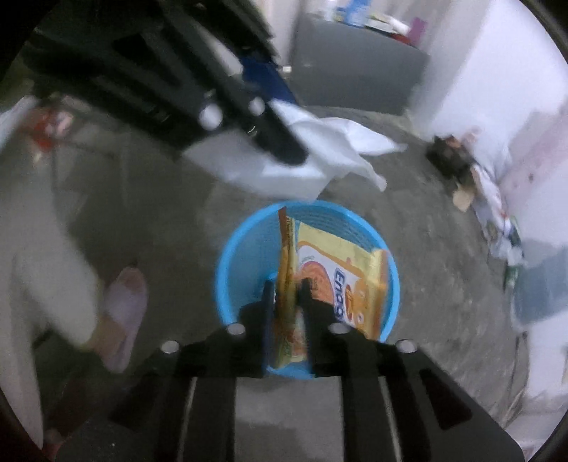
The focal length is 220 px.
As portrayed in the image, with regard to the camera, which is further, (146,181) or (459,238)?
(459,238)

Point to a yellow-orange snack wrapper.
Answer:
(341, 262)

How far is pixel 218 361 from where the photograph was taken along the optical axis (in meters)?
0.064

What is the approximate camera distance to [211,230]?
0.492 metres

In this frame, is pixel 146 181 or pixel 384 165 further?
pixel 384 165

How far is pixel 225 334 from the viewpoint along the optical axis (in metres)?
0.079

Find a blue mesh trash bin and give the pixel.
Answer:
(241, 255)

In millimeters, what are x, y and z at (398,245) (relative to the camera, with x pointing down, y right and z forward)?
(21, 307, 564)

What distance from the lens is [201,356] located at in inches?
2.75

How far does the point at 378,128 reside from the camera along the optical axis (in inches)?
32.40

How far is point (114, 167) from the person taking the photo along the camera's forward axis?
1.739 ft

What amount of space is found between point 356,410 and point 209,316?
433 millimetres

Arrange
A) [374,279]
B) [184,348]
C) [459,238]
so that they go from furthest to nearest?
1. [459,238]
2. [374,279]
3. [184,348]

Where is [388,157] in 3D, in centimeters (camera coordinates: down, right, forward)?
(-30.1, 37.7, 73.4)

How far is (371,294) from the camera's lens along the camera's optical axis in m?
0.158

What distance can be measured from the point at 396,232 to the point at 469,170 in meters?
0.529

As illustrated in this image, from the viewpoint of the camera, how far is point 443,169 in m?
0.743

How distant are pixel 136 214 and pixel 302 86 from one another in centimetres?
76.5

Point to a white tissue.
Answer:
(341, 142)

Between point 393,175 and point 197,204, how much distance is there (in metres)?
0.634
